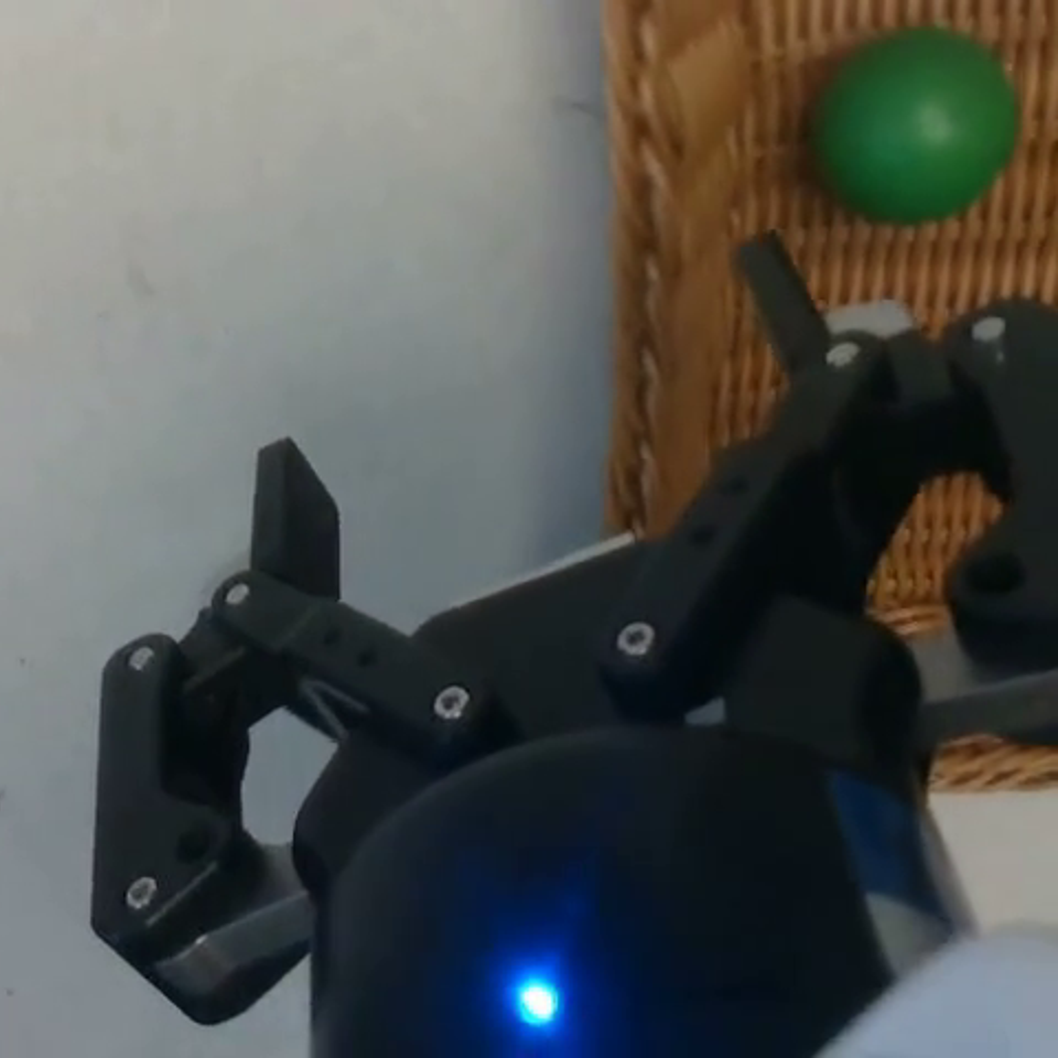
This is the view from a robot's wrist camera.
Q: Is the ball small enough across to fit a 10 cm opening? Write 1 for yes and 0 for no.
A: 1
Q: How far from the camera would you say the ball is (cm)? Leave out the unit.
A: 30.2
